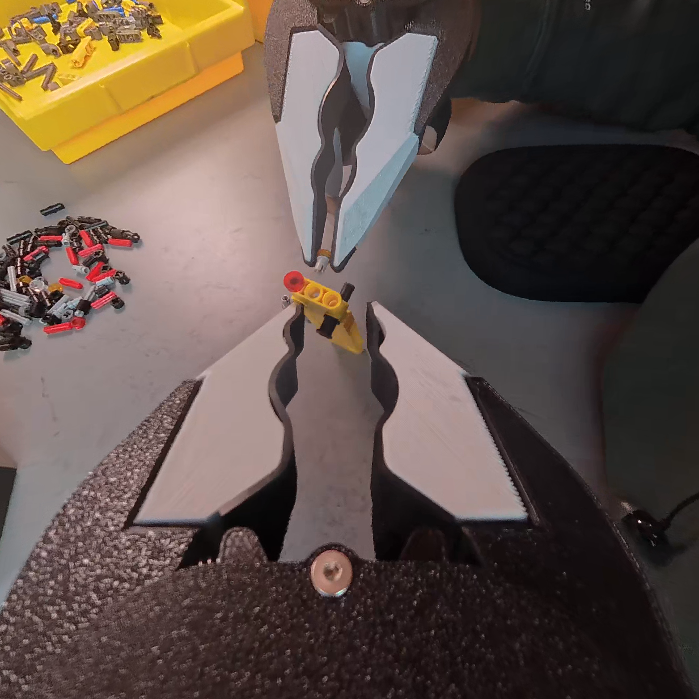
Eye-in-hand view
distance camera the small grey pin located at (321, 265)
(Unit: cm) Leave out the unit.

16.4

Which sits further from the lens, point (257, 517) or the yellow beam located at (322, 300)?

yellow beam located at (322, 300)

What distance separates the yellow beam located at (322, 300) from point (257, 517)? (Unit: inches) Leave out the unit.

3.4

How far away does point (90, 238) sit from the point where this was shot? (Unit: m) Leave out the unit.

0.257

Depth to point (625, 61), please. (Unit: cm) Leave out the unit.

23.7

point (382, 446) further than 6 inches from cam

No

